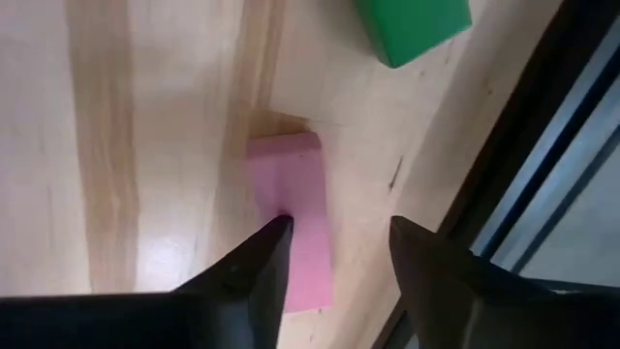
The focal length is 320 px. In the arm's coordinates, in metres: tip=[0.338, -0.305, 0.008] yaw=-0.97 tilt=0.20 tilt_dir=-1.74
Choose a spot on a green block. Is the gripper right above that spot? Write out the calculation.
Green block: pixel (410, 25)
Where the gripper would land: (340, 209)
Error right in the image ≈ 0.012 m
Error up in the image ≈ 0.065 m
Image right, in the arm's axes = (cos(yaw), sin(yaw)) = (cos(-0.97), sin(-0.97)) = (0.565, -0.825)
Image up, in the arm's axes = (-sin(yaw), cos(yaw)) = (0.825, 0.565)
Move = error right × image right + error up × image up = 0.012 × (0.565, -0.825) + 0.065 × (0.825, 0.565) = (0.060, 0.027) m
Target = tip + move = (0.338, -0.305) + (0.060, 0.027) = (0.398, -0.278) m
Length of the move = √(0.060² + 0.027²) = 0.066 m
Lined up (within 0.02 m)? 0.066 ≥ 0.02, so no
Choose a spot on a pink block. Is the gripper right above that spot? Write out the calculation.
Pink block: pixel (285, 159)
Where the gripper would land: (340, 209)
Error right in the image ≈ -0.021 m
Error up in the image ≈ 0.026 m
Image right, in the arm's axes = (cos(yaw), sin(yaw)) = (cos(-0.97), sin(-0.97)) = (0.565, -0.825)
Image up, in the arm's axes = (-sin(yaw), cos(yaw)) = (0.825, 0.565)
Move = error right × image right + error up × image up = -0.021 × (0.565, -0.825) + 0.026 × (0.825, 0.565) = (0.010, 0.032) m
Target = tip + move = (0.338, -0.305) + (0.010, 0.032) = (0.348, -0.273) m
Length of the move = √(0.010² + 0.032²) = 0.034 m
Lined up (within 0.02 m)? 0.034 ≥ 0.02, so no
